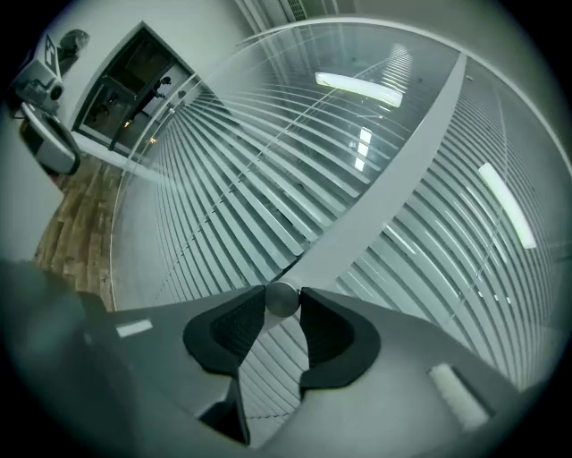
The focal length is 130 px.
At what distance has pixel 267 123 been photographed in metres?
0.21

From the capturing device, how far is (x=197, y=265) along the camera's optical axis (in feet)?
0.67

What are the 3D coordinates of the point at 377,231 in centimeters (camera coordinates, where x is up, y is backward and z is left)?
(-0.4, -10.0, -7.6)

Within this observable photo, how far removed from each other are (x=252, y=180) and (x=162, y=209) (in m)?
0.29

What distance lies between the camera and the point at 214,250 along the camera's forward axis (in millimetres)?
193

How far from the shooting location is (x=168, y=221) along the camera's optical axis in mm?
260

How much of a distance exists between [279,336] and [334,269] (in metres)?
0.11

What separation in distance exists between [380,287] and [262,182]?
0.19 metres

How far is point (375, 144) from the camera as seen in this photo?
0.14m

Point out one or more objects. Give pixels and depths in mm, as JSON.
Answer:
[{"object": "small round knob", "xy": [283, 298], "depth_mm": 104}]

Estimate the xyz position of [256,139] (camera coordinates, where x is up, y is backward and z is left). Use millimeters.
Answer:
(154, -211, 52)

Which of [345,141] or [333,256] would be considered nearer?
[333,256]

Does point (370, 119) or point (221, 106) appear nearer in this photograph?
point (370, 119)

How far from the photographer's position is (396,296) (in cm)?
10.4

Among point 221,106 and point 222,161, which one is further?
point 221,106

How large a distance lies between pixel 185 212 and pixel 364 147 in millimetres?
332

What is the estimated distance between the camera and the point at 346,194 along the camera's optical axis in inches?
5.71

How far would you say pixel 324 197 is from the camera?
15.4 centimetres
